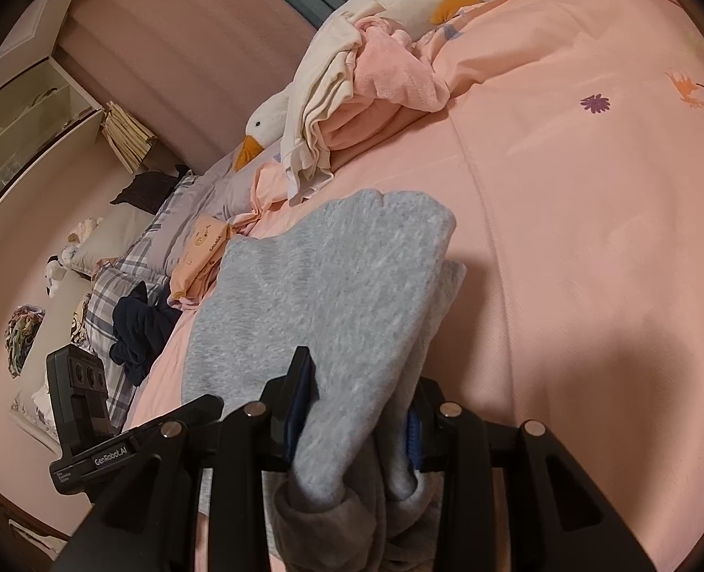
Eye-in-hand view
> depth of pixel column 273, row 221
In centimetres, please. Leave out the unit.
45.9
> Compute the depth of pixel column 404, row 40 in camera coordinates. In centimetres, please. Leave out the unit.
25.1
> Depth reading at pixel column 473, row 426 (centimetres)? Leave out the unit.
6.7
> What is the depth value of pixel column 461, row 300 (centimetres)? Leave out the unit.
13.9
> What's the 3D distance pixel column 489, row 289 to pixel column 126, row 181 (centimetres)? Leave out the unit.
180.6
> How far away from the viewer does pixel column 489, row 289 sit (centimetres)? Leave out the unit.
13.1
